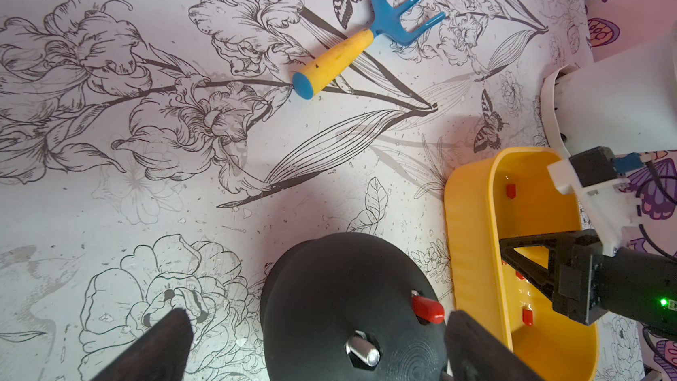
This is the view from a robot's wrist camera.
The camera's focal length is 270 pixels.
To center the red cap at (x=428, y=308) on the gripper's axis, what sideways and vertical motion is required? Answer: 2.2 inches to the right; 1.3 inches down
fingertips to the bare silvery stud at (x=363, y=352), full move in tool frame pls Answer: 0.8 inches to the right; 1.6 inches down; 0.6 inches forward
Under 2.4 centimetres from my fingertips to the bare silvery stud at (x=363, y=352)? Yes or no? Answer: No
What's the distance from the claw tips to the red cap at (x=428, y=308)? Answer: Approx. 2.9 inches
